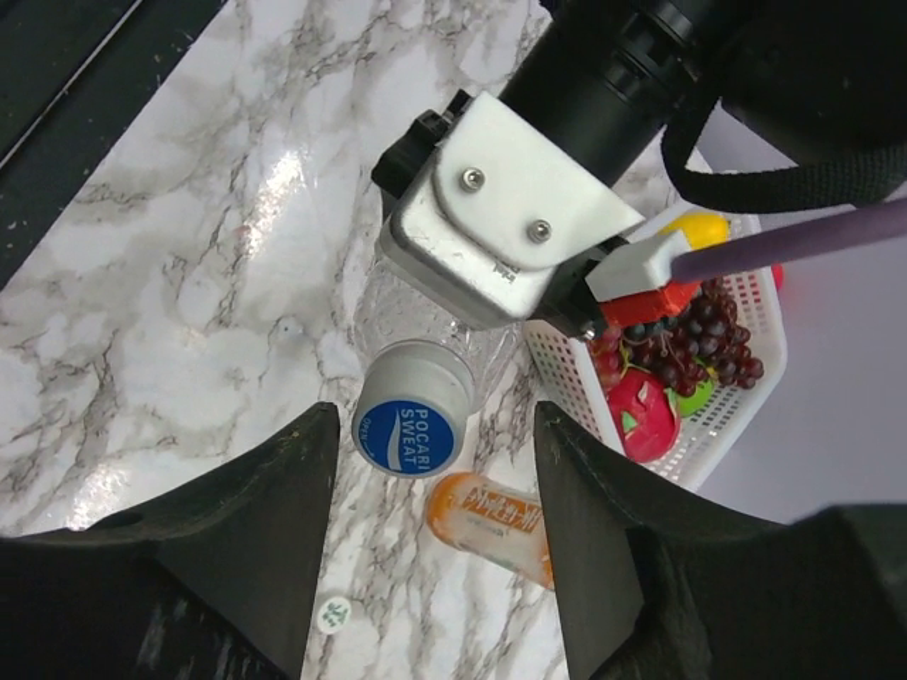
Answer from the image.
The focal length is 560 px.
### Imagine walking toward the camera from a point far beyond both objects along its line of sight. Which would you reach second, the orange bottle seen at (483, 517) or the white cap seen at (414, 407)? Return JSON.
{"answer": "the white cap"}

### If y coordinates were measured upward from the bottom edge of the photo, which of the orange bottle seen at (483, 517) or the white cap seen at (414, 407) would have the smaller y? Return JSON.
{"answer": "the orange bottle"}

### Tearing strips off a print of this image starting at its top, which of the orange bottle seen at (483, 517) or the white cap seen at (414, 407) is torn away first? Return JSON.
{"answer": "the white cap"}

